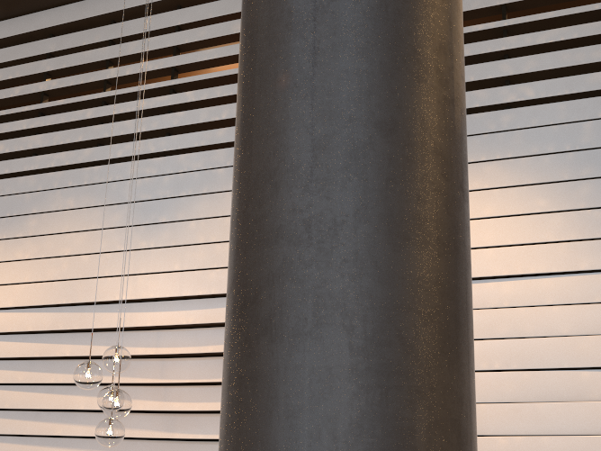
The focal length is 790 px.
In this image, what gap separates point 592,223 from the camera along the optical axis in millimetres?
4508

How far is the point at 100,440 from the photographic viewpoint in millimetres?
4334

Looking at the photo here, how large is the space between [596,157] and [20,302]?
13.0 feet

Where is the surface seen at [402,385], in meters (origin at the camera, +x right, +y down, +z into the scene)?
(0.13, 0.21, 1.02)

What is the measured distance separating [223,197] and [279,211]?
4276 millimetres

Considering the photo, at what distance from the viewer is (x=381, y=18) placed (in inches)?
46.7

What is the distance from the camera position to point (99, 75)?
20.3 feet

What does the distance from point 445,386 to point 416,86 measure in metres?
0.43

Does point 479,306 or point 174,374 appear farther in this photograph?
point 174,374

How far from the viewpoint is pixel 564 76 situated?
16.4ft

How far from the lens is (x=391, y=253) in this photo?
3.51 ft

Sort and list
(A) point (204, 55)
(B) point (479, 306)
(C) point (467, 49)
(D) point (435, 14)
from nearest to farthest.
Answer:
(D) point (435, 14)
(B) point (479, 306)
(C) point (467, 49)
(A) point (204, 55)

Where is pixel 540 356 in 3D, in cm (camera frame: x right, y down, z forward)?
(130, 71, 434)

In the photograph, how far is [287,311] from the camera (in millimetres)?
1060

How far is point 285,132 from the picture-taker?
1154 millimetres

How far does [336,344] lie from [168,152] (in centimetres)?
482

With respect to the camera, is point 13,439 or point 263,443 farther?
point 13,439

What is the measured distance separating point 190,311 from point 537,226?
7.36 feet

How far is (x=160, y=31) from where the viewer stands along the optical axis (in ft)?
20.3

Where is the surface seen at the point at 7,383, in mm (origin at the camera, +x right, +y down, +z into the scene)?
(-2129, 1143, 5603)

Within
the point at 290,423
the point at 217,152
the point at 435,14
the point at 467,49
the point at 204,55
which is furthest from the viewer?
the point at 204,55

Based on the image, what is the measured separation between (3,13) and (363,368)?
6.46m
